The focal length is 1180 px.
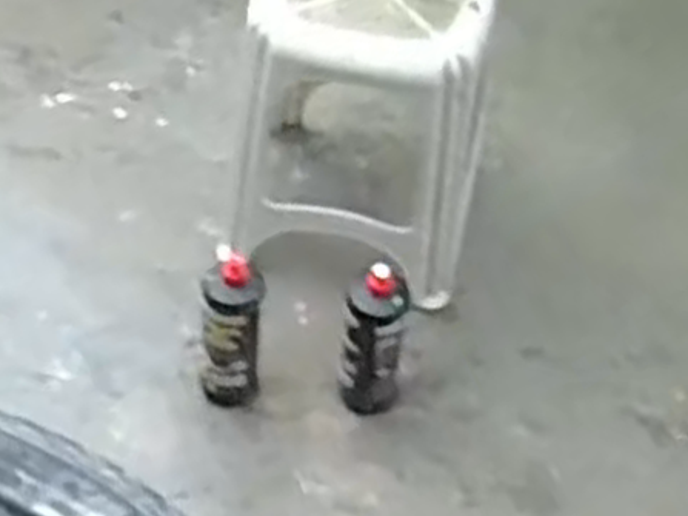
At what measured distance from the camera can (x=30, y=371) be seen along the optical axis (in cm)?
174.9

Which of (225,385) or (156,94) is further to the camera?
(156,94)

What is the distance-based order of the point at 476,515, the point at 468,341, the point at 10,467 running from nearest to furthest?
1. the point at 10,467
2. the point at 476,515
3. the point at 468,341

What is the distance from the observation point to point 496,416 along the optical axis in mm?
1805

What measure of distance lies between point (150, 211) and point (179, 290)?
0.20 m

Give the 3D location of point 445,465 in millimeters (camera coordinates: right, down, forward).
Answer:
(142, 292, 1667)

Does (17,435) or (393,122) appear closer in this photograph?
(17,435)

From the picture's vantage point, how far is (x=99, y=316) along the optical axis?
1773 mm

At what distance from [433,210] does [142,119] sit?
0.61 meters

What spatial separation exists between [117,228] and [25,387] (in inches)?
12.12

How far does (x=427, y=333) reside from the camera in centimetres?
179.0

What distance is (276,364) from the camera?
5.648 feet

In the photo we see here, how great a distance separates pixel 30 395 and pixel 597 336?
2.776 ft

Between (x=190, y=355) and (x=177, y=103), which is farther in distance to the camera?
(x=177, y=103)

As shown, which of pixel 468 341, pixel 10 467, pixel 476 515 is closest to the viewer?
pixel 10 467

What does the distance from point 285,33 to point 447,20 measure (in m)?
0.22

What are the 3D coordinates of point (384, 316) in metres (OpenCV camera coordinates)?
(0.052, 0.076, 1.539)

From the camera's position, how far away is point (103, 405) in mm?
1725

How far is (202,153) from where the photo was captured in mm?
2000

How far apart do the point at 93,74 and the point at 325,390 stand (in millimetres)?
796

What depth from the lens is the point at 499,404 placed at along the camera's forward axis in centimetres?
181.0

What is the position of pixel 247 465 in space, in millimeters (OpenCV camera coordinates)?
(-138, 295, 1672)

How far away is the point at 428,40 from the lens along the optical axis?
1.51m
